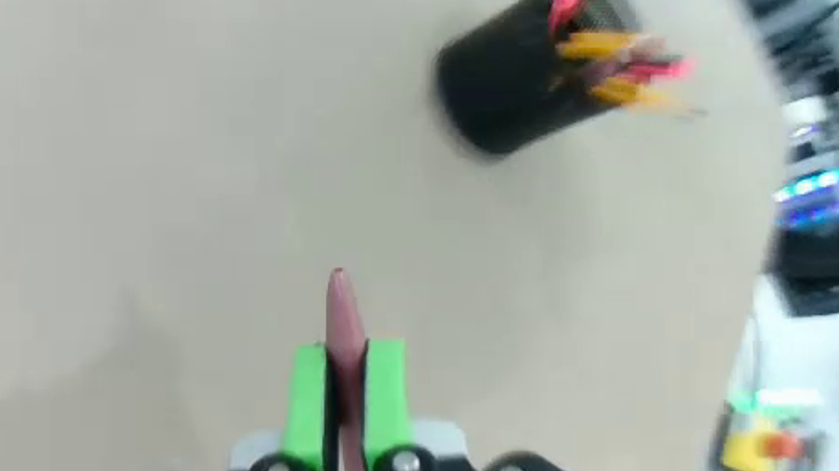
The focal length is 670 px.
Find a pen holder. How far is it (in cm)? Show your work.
Pixel: (508, 85)
Edges: (506, 9), (577, 121)
Span in pixels = √((577 − 506)² + (121 − 9)²) = 133 px
Real span ≈ 7.3 cm
Distance from the camera = focal length × real span ÷ span in pixels = 670 × 7.3 ÷ 133 = 36.8 cm
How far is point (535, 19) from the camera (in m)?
0.328
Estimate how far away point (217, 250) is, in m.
0.302
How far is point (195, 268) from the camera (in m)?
0.295
